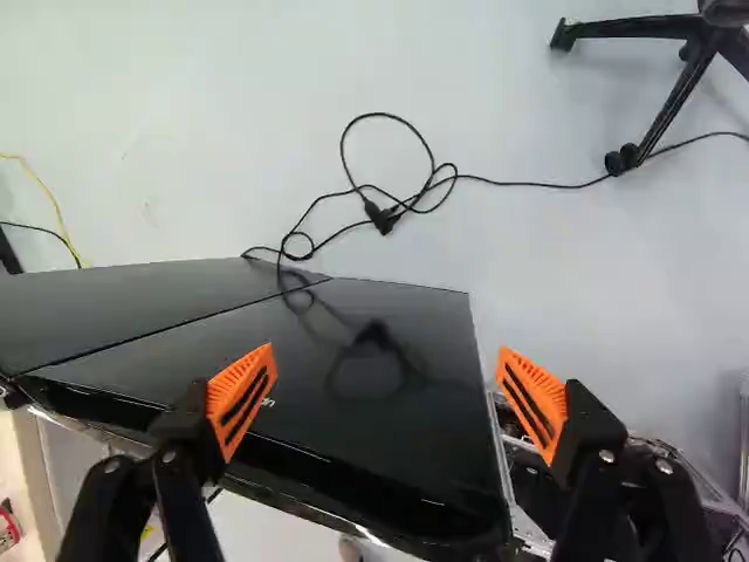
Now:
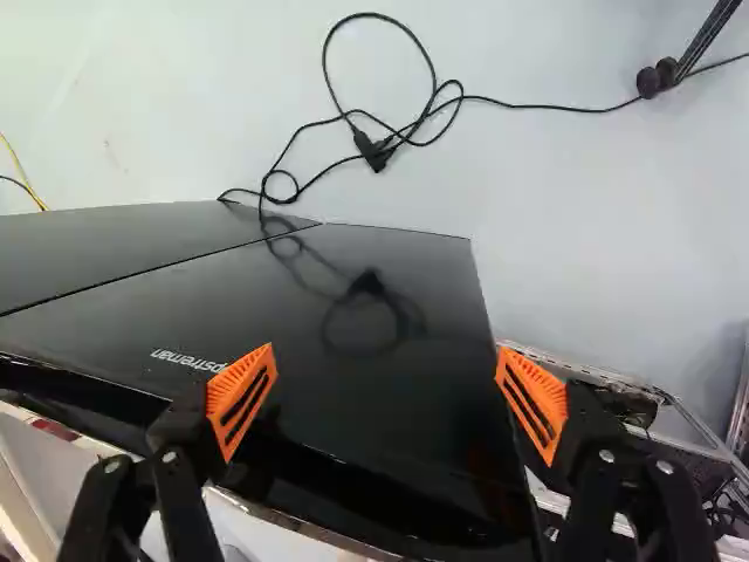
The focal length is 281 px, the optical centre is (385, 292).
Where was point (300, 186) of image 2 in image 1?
[315, 245]
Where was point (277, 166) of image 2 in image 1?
[297, 229]
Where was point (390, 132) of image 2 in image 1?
[396, 203]
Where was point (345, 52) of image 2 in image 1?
[360, 141]
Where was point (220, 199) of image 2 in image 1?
[243, 256]
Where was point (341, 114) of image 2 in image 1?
[354, 187]
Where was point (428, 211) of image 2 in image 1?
[430, 268]
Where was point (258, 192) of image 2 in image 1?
[277, 250]
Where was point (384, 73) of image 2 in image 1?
[391, 157]
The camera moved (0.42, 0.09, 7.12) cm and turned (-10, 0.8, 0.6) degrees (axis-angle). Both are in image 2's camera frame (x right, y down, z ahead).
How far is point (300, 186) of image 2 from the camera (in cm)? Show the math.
Match in image 1: (315, 245)
Lens distortion: small
Corrected for the turn = (315, 245) rotated by (10, -0.8, -0.6) degrees = (307, 193)
Parallax in x = 307 - 300 = 7 px, too small to triangulate
Depth by eye: about 92.1 cm
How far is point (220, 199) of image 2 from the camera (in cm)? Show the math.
Match in image 1: (243, 256)
Lens distortion: small
Corrected for the turn = (243, 256) rotated by (10, -0.8, -0.6) degrees = (232, 206)
Parallax in x = 232 - 220 = 12 px
Pixels from centre = 232 - 385 = -153 px
Depth = (focal length * move right - pixels from centre * move ahead) / parallax = (281 * 0.42 - (-153) * 7.12) / 12 = (118.02 - (-1089.36)) / 12 = 1207.38 / 12 = 100.6 cm
